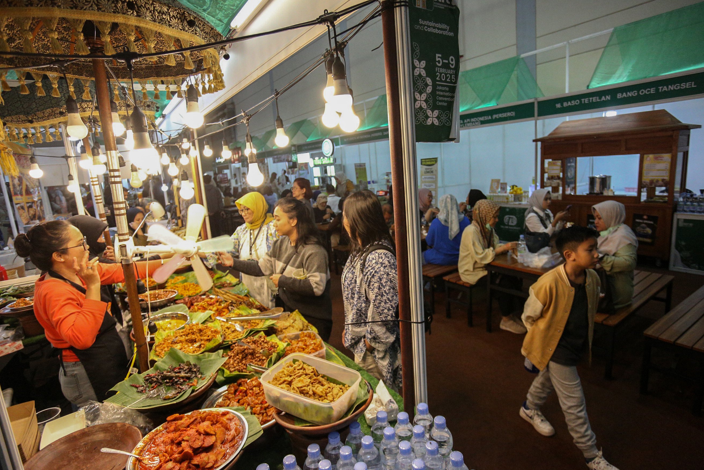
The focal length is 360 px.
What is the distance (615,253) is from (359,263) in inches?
120

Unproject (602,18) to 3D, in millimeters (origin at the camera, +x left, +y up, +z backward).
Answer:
(-6118, 5281, -8460)

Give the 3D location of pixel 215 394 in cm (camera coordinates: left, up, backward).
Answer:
(76, -89, -203)

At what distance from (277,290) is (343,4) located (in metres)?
2.59

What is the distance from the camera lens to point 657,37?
6.19 m

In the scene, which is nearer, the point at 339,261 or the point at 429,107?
the point at 429,107

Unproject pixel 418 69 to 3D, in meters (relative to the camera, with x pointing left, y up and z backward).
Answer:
(-0.30, 0.74, -1.59)

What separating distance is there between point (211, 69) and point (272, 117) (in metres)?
19.4

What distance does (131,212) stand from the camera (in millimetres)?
7382

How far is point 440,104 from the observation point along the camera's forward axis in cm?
171

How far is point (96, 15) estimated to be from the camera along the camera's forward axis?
1.53 metres

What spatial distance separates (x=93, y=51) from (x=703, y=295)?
19.6ft

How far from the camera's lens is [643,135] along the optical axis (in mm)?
6892

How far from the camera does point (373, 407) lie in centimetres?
190

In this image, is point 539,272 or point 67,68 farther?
point 539,272

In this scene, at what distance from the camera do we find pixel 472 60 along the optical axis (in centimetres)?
1139

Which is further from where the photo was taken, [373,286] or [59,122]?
[59,122]

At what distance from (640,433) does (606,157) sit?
8807mm

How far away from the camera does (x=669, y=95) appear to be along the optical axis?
5.93m

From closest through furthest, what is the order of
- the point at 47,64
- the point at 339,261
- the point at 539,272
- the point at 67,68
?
the point at 47,64
the point at 67,68
the point at 539,272
the point at 339,261

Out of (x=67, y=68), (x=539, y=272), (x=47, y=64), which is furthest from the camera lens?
(x=539, y=272)

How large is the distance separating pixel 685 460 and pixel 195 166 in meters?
7.12

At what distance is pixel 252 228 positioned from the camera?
4.14 m
